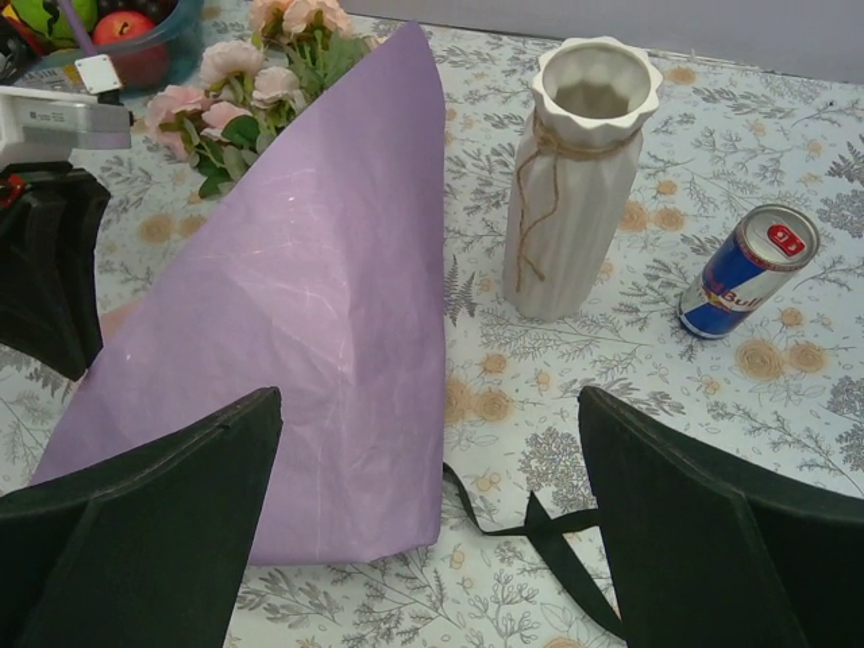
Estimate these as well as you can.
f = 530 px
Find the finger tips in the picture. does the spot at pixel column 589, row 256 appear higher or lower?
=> The spot at pixel column 589, row 256 is higher in the picture.
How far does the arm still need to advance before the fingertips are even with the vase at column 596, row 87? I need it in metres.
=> Looking down the gripper's axis, the fingertips are behind the vase at column 596, row 87 by 0.237 m.
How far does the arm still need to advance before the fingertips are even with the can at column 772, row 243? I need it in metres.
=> Looking down the gripper's axis, the fingertips are behind the can at column 772, row 243 by 0.197 m.
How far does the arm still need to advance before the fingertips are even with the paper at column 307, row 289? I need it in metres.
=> Looking down the gripper's axis, the fingertips are behind the paper at column 307, row 289 by 0.176 m.
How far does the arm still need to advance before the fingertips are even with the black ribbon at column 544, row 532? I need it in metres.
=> Looking down the gripper's axis, the fingertips are behind the black ribbon at column 544, row 532 by 0.065 m.
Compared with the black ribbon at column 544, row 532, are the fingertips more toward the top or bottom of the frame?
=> The fingertips are closer to the top edge than the black ribbon at column 544, row 532.
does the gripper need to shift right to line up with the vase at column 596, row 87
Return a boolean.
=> true
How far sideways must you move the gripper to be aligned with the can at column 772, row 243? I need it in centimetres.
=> The left/right displacement of the can at column 772, row 243 relative to the tool tip is 23.4 cm right.
